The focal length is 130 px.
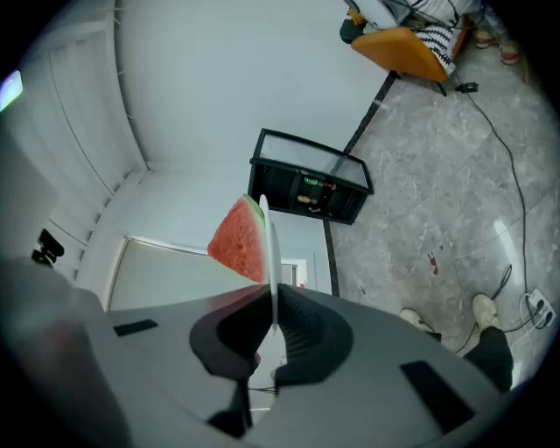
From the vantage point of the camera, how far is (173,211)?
130.9 cm

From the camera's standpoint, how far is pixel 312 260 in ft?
4.476

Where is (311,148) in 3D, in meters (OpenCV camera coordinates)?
(0.282, -0.651, 1.051)

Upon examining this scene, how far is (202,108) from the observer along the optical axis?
909mm

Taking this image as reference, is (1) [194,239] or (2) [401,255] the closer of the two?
(2) [401,255]

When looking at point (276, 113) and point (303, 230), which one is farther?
point (303, 230)

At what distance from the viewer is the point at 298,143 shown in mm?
1014

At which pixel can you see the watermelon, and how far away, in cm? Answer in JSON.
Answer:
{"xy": [241, 242], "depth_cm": 12.1}

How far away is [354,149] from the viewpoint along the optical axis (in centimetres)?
127.0

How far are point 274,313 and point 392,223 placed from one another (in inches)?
43.48

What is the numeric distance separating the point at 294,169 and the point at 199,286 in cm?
136.9

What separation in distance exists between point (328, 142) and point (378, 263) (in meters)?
1.293

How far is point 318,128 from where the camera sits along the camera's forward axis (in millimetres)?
1142

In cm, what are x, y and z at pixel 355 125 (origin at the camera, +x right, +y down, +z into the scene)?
(78.6, -100.6, 107.5)

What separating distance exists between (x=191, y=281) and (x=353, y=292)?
159.3cm

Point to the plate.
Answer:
(272, 254)

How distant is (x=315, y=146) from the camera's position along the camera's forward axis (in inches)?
40.15

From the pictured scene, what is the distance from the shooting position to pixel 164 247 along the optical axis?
3.936ft
